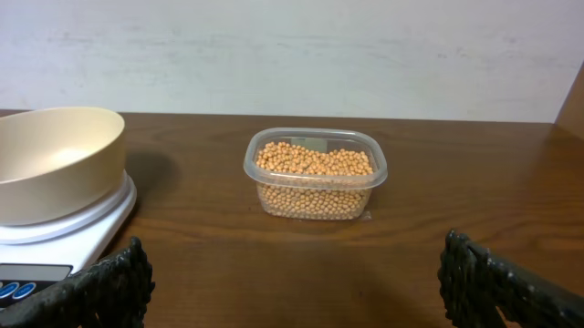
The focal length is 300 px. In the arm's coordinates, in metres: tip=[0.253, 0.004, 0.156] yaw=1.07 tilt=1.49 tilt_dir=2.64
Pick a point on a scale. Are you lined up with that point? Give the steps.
Scale: at (49, 249)
Going straight down, the gripper lands: below the image
Gap right in the image ≈ -0.230 m
Gap up in the image ≈ 0.137 m
Image right, in the arm's axes = (cos(yaw), sin(yaw)) = (cos(1.07), sin(1.07)) = (0.480, 0.877)
Image up, in the arm's axes = (-sin(yaw), cos(yaw)) = (-0.877, 0.480)
Move = gap right × image right + gap up × image up = -0.230 × (0.480, 0.877) + 0.137 × (-0.877, 0.480) = (-0.231, -0.136) m
Target = tip + move = (0.253, 0.004) + (-0.231, -0.136) = (0.022, -0.132) m
Distance to move = √((-0.231)² + (-0.136)²) = 0.268 m
Lined up (within 0.02 m)? 0.268 ≥ 0.02, so no
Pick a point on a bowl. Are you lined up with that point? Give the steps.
Bowl: at (61, 142)
Going straight down, the gripper lands: below the image
Gap right in the image ≈ -0.285 m
Gap up in the image ≈ 0.263 m
Image right, in the arm's axes = (cos(yaw), sin(yaw)) = (cos(1.07), sin(1.07)) = (0.480, 0.877)
Image up, in the arm's axes = (-sin(yaw), cos(yaw)) = (-0.877, 0.480)
Move = gap right × image right + gap up × image up = -0.285 × (0.480, 0.877) + 0.263 × (-0.877, 0.480) = (-0.367, -0.124) m
Target = tip + move = (0.253, 0.004) + (-0.367, -0.124) = (-0.114, -0.120) m
Distance to move = √((-0.367)² + (-0.124)²) = 0.387 m
Lined up (within 0.02 m)? 0.387 ≥ 0.02, so no
